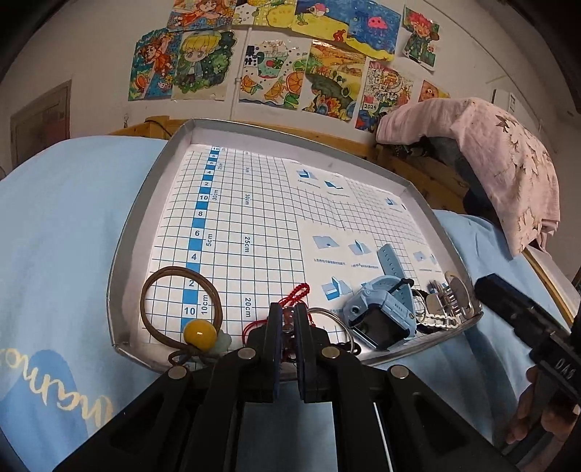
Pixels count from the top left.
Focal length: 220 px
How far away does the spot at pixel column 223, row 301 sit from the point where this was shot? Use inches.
5.4
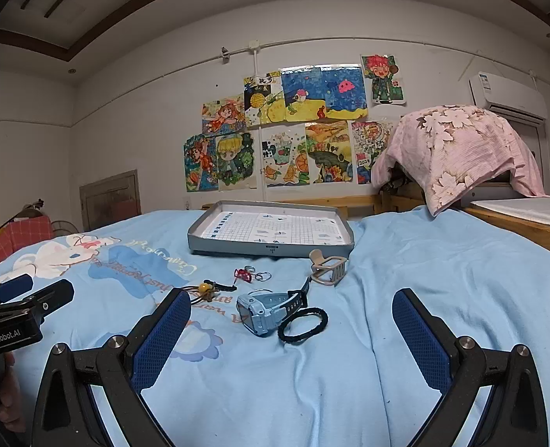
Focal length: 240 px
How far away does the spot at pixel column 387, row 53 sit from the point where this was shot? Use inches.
44.0
